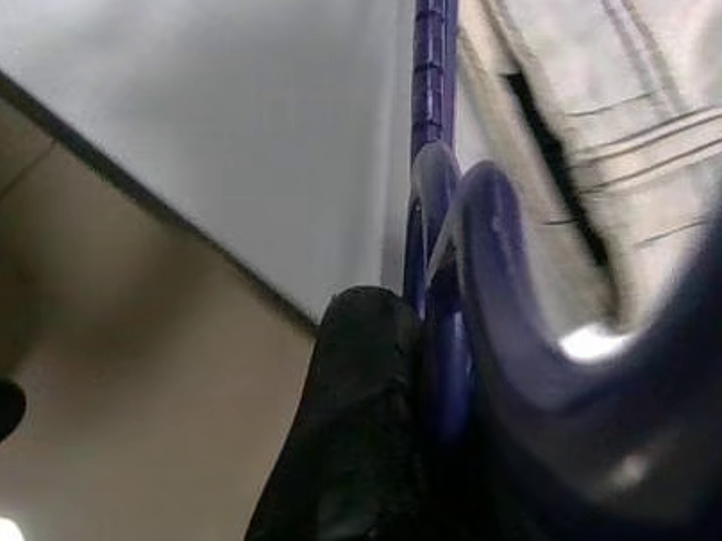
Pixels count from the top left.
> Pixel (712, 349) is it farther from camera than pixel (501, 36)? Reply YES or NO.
NO.
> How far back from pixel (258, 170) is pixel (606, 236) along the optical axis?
3 centimetres.
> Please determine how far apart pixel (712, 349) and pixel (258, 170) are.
11 centimetres.
